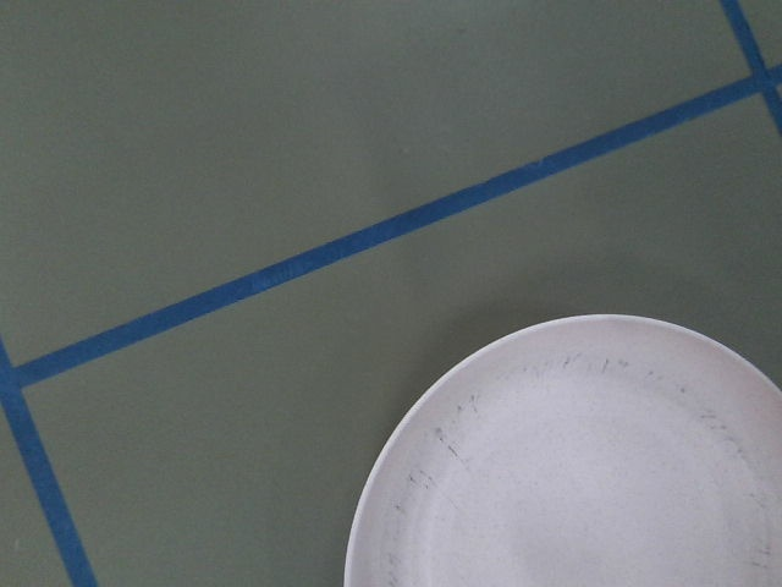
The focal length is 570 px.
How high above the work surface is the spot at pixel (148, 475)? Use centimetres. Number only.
0.0
